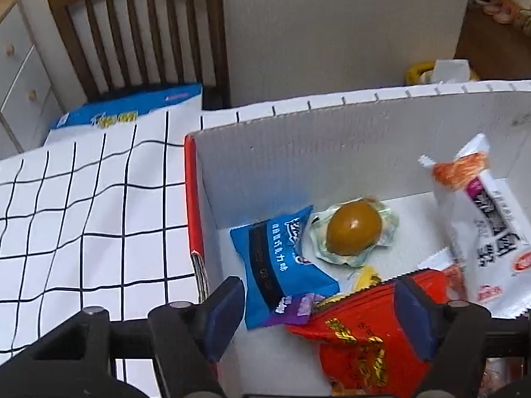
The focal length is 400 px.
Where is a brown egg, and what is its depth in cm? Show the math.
Location: (355, 228)
Endpoints: (327, 245), (377, 212)
Apparent size = √((377 − 327)² + (245 − 212)²) = 60 px
Physical size ≈ 4.4 cm
Depth = focal length × physical size / apparent size = 400 × 4.4 / 60 = 29.3 cm
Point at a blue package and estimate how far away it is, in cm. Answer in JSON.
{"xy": [278, 273], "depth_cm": 25.5}
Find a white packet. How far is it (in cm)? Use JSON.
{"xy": [508, 275], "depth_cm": 21.5}
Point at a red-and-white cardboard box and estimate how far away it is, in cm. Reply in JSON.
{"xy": [249, 173], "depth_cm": 26.9}
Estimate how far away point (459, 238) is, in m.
0.258
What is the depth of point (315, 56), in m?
1.122
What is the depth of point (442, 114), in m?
0.273
